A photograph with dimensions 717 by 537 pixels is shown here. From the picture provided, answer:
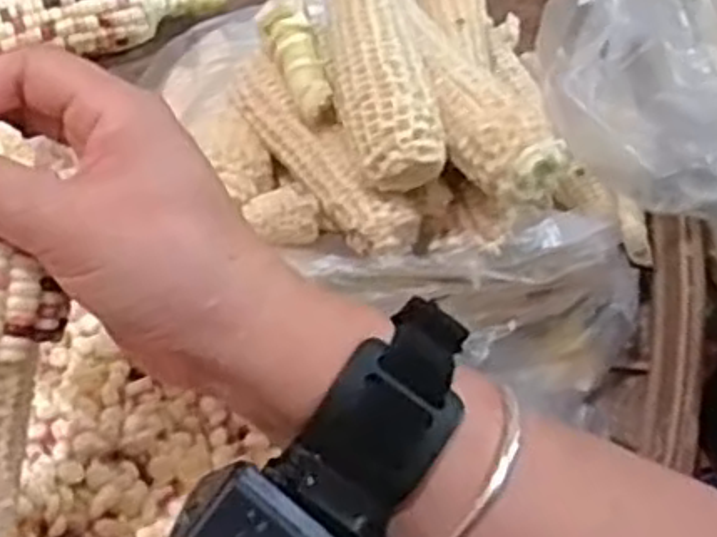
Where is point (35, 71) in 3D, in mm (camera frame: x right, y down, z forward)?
(-104, -63, 315)

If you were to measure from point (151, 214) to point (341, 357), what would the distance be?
6.9cm

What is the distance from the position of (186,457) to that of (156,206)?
18.6cm

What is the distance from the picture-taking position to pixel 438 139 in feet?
1.28

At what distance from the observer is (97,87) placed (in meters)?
0.31

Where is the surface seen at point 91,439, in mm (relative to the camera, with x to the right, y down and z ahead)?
(-117, 74, 441)

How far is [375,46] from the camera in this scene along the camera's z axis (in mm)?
406

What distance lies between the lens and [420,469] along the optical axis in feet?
0.97

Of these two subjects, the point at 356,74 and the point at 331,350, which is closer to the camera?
the point at 331,350

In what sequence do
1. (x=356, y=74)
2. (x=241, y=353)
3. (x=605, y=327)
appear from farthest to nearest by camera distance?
1. (x=605, y=327)
2. (x=356, y=74)
3. (x=241, y=353)

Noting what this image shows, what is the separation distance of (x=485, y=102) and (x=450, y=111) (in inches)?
0.57

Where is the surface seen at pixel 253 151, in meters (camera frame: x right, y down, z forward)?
(-0.046, -0.051, 0.434)

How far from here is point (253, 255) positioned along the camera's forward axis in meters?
0.30

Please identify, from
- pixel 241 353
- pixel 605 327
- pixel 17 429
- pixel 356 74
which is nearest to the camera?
pixel 241 353

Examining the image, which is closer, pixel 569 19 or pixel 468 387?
pixel 468 387

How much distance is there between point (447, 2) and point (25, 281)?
26.3cm

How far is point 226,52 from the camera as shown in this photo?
51.4cm

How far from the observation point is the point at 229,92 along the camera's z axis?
1.505ft

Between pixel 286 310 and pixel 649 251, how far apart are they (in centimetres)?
26.0

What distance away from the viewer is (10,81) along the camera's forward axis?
31.6 centimetres

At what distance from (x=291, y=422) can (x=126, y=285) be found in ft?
0.21

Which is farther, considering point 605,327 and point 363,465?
point 605,327

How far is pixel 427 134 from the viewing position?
38.8 cm
